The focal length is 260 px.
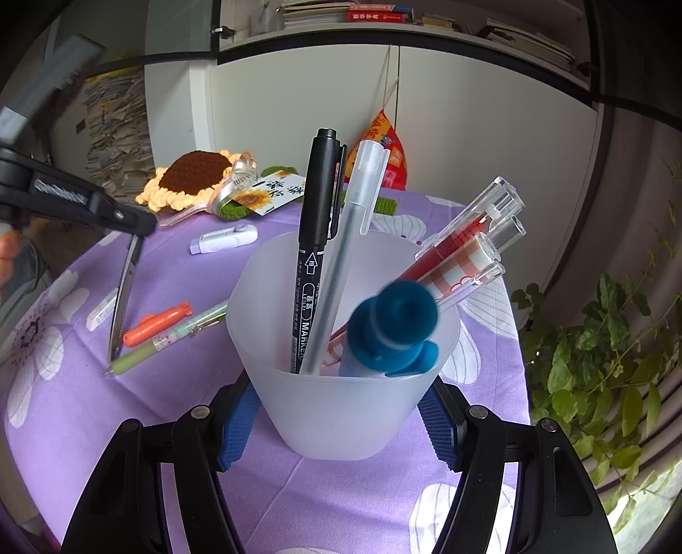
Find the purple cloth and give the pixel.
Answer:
[64, 404]

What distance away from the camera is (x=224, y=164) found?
14.26 inches

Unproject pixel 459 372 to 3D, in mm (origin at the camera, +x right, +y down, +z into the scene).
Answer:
(82, 55, 159)

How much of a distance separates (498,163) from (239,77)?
0.686 metres

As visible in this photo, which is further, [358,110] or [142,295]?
[358,110]

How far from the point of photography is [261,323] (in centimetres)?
10.6

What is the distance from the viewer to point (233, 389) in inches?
3.45

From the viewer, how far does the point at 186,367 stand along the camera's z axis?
0.508 feet

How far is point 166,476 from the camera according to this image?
9.6cm

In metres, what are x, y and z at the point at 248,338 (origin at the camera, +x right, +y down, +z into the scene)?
(-0.036, 0.019, 0.099)

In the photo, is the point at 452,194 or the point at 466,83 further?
the point at 452,194

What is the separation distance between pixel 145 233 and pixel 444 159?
59.4 centimetres

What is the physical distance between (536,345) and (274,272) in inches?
19.53

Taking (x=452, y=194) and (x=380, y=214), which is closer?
(x=380, y=214)

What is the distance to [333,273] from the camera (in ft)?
0.329

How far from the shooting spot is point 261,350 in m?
0.109

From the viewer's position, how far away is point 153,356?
0.158 m

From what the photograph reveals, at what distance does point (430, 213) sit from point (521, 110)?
404 millimetres
